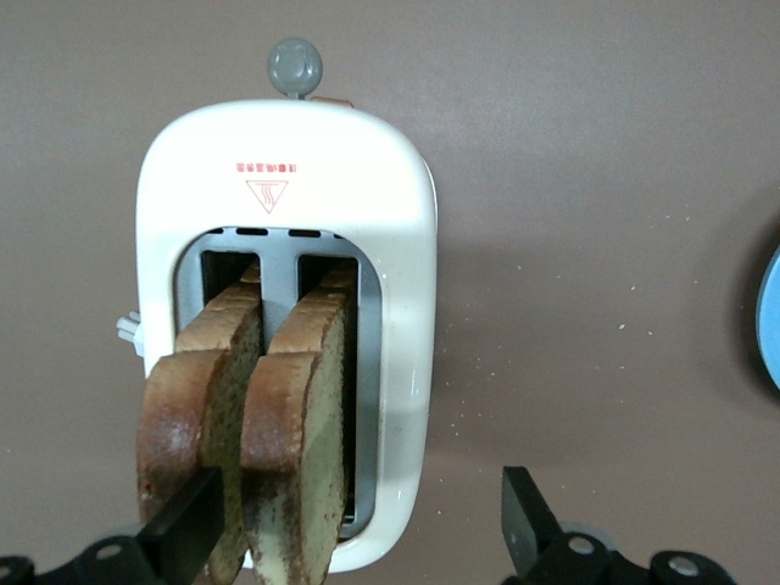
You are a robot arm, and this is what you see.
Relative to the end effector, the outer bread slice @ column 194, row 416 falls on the left.
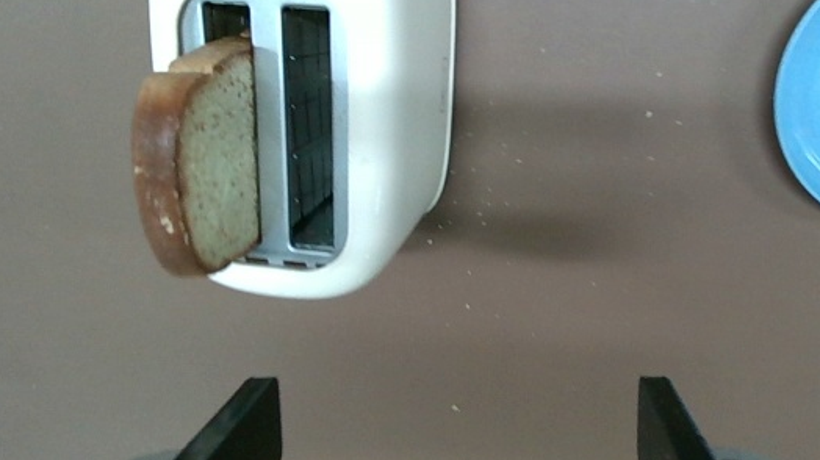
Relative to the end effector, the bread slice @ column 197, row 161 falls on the left.
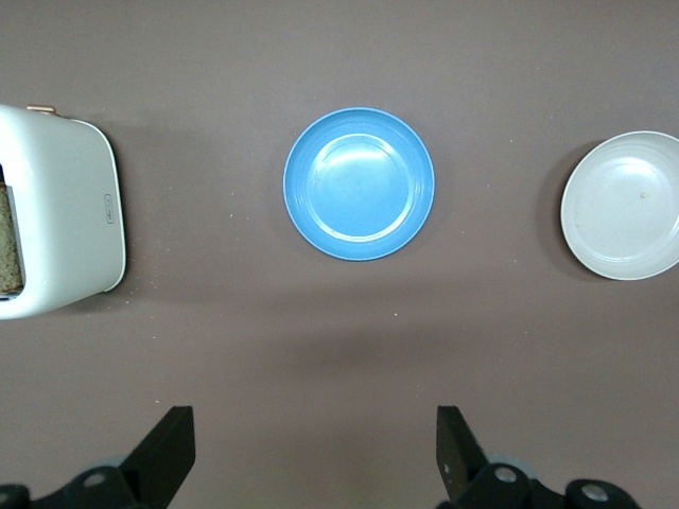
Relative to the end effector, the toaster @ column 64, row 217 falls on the left.
